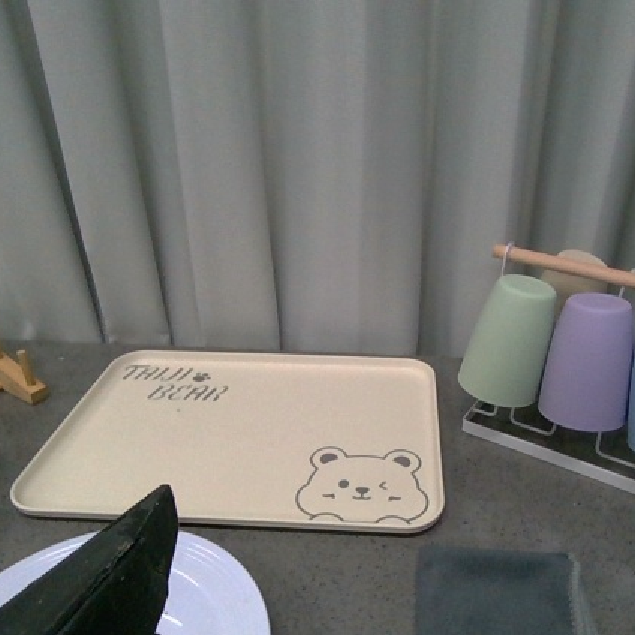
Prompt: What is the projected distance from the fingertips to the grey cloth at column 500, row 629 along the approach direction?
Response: about 188 millimeters

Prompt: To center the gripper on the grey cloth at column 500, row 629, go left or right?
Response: right

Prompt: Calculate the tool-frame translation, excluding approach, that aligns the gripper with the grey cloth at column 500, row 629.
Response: right: 86 millimeters and down: 293 millimeters

